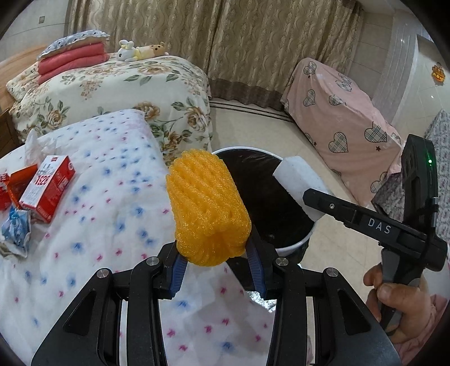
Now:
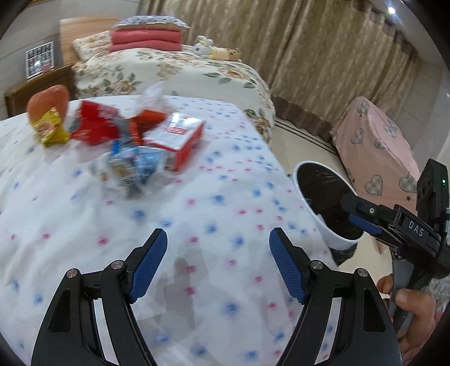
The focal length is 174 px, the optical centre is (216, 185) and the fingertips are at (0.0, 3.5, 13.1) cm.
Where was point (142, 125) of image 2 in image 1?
[21, 184]
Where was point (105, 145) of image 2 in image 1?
[8, 210]
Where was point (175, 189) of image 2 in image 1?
[45, 244]
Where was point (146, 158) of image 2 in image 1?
[16, 224]
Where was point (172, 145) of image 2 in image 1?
[34, 202]
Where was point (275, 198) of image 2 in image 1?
[142, 228]
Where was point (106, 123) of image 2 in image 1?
[3, 190]
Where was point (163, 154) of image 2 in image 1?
[29, 213]
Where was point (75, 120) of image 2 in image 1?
out of view
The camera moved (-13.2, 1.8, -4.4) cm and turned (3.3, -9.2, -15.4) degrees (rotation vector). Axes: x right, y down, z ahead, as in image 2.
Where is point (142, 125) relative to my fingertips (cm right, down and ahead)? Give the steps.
Same point in image 1: (21, 184)
Lens distortion: too large to triangulate
Depth by eye ~ 18.8 cm
Right of the camera ~ -9.0 cm
Down from the camera ~ -7.2 cm
Offset = (right, down, depth) - fingertips = (-9.0, -7.2, 18.8) - (0.0, 3.5, 13.1) = (-9.0, -10.7, 5.7) cm
If I closed now, would that point be between the fingertips? no
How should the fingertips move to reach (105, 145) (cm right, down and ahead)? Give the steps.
Same point in image 1: (8, 210)
Lens distortion: too large to triangulate
Depth by eye ~ 20.0 cm
Right of the camera ~ -15.3 cm
Down from the camera ~ -5.5 cm
Offset = (right, down, depth) - fingertips = (-15.3, -5.5, 20.0) - (0.0, 3.5, 13.1) = (-15.3, -9.0, 6.9) cm
If I closed now, would that point be between the fingertips? no
